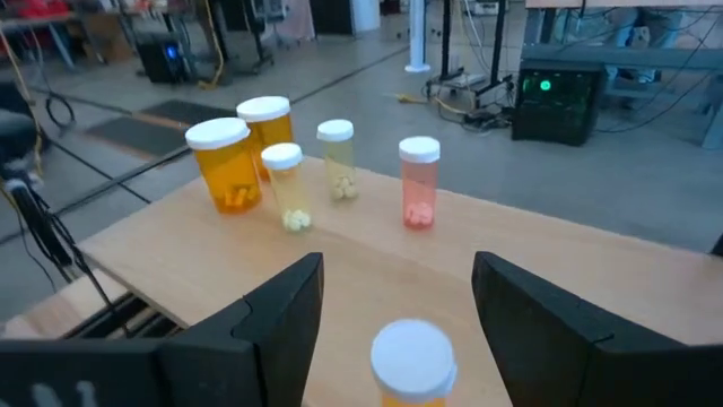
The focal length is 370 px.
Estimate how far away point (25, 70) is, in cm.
438.0
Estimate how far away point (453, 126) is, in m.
2.758
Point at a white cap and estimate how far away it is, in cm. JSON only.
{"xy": [412, 352], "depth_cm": 11.8}
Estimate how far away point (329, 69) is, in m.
4.287
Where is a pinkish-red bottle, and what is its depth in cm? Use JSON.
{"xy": [418, 147], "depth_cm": 23.8}
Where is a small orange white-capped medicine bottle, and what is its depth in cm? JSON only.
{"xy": [217, 139], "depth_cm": 26.6}
